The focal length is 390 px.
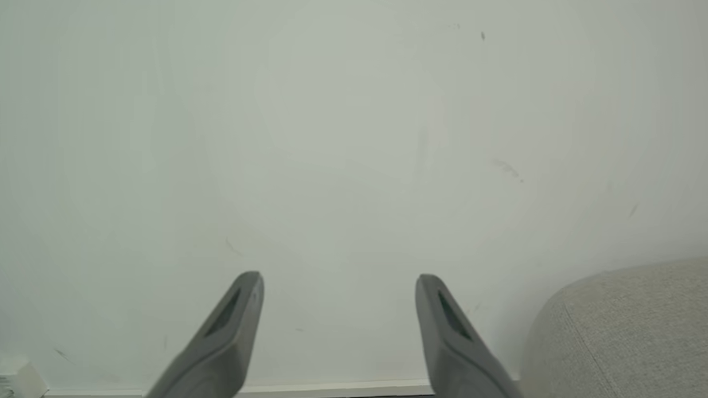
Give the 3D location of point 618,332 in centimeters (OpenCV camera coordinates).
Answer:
(23.2, 11.6, 33.0)

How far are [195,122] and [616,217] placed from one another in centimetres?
59.0

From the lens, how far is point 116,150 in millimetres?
593

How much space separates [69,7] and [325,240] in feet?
1.524

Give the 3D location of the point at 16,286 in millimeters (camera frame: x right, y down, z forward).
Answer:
(-663, 166, 713)

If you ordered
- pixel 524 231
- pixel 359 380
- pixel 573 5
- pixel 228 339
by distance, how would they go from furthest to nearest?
pixel 359 380, pixel 524 231, pixel 573 5, pixel 228 339

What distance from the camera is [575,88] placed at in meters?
0.488

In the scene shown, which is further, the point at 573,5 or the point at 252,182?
the point at 252,182

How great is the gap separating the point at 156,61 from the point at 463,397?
23.49 inches

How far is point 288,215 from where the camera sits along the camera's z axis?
590mm

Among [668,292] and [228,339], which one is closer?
[228,339]

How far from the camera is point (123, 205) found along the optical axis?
2.042ft

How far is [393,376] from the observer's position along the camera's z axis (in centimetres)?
66.7

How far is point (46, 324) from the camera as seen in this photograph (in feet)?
2.417

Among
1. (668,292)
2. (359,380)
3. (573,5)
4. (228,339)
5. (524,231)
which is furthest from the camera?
(359,380)

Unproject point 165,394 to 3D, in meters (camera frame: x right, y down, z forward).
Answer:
(-0.034, 0.035, 0.065)

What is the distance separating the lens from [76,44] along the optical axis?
551 millimetres

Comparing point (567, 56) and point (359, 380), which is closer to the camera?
point (567, 56)

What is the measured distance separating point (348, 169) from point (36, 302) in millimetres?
689

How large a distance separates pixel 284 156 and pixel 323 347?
0.340 m

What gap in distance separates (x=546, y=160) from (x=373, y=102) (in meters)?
0.234

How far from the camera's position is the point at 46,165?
618mm

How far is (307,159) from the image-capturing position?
22.03 inches
